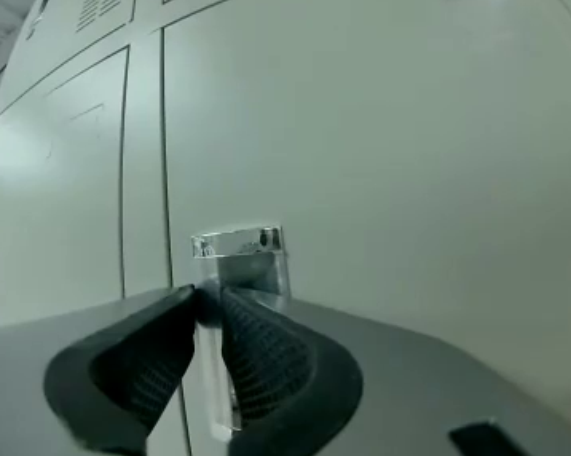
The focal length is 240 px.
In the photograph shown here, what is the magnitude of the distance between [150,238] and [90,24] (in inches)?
9.07

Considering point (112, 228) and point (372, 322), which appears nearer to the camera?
point (372, 322)

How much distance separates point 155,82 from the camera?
0.11 m

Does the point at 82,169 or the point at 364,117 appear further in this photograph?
the point at 82,169

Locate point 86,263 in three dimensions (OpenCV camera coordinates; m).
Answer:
(-0.116, 0.028, 0.116)

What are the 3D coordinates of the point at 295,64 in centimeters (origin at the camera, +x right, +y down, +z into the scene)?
(0.9, -7.6, 10.1)

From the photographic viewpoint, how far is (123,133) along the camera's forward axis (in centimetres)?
11.5

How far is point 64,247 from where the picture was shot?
118 millimetres

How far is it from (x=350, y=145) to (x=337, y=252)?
42 mm

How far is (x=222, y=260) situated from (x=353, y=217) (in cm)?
5.9

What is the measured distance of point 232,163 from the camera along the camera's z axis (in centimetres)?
10.2

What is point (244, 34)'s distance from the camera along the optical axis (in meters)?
0.10

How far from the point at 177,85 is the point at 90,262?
0.12 m

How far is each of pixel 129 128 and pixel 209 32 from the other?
78 mm

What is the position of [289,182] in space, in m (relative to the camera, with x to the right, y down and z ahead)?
(0.002, -0.018, 0.098)

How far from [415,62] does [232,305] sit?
0.443ft

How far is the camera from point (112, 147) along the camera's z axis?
11.6cm

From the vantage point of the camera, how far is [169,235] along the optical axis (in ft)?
0.35

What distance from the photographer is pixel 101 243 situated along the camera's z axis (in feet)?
0.38

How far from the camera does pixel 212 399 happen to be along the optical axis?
0.10 metres

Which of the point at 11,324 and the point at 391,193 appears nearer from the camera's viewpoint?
the point at 391,193
